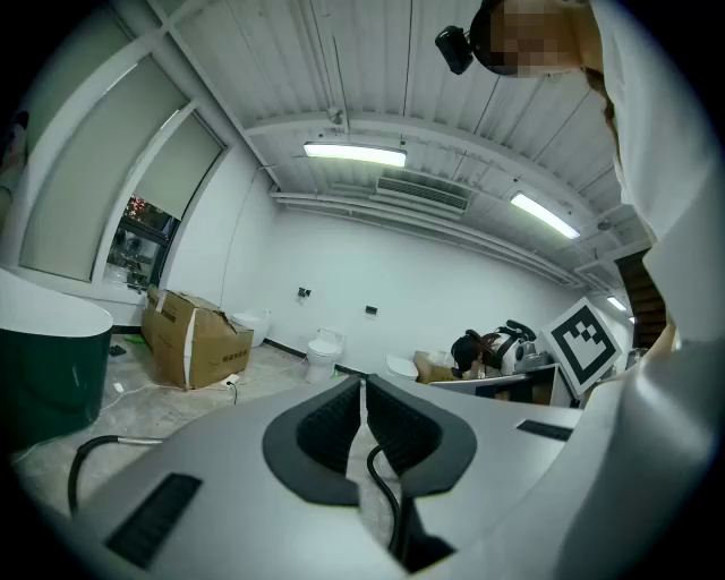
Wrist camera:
camera-to-spot at pixel (457, 235) distance: 237 cm
more distant: the spot at pixel (252, 339) or the spot at pixel (420, 341): the spot at pixel (420, 341)
camera-to-spot at pixel (341, 220) distance: 290 cm
line length the spot at pixel (213, 228) to the spot at pixel (378, 235): 248 cm
